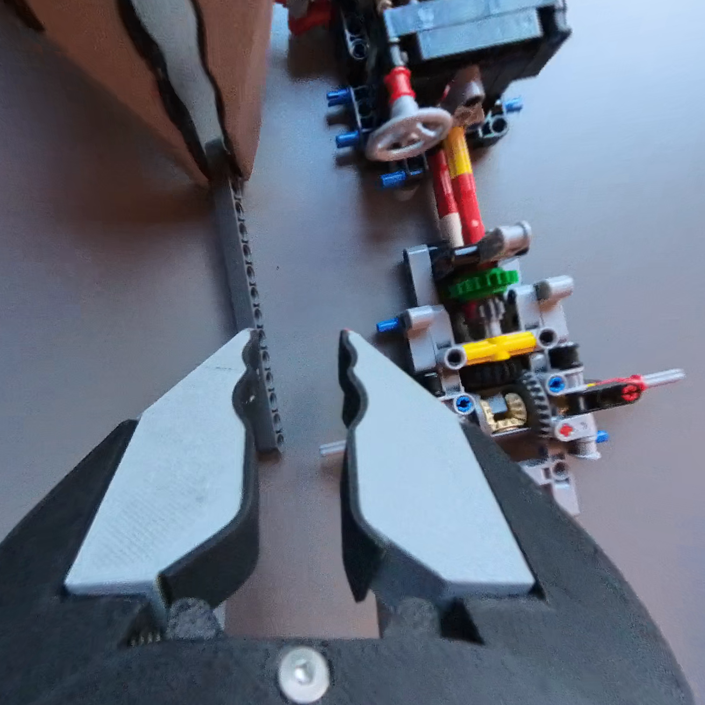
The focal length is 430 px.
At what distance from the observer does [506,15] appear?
0.441 feet

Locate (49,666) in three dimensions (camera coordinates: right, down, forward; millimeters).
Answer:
(-38, 39, 47)

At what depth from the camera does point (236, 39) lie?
0.12 metres

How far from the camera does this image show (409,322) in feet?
0.51

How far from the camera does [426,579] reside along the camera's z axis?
6.4 centimetres

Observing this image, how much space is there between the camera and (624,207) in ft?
0.64

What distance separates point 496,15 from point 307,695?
0.17 meters

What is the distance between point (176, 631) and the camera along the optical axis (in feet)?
0.17

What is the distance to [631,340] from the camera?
0.630 feet

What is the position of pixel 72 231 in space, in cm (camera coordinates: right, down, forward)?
(-10.9, -4.6, 15.8)

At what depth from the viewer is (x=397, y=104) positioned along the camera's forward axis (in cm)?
12.9

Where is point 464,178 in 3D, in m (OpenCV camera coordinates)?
(0.035, -0.058, 0.156)

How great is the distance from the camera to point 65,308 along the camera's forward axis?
156 mm
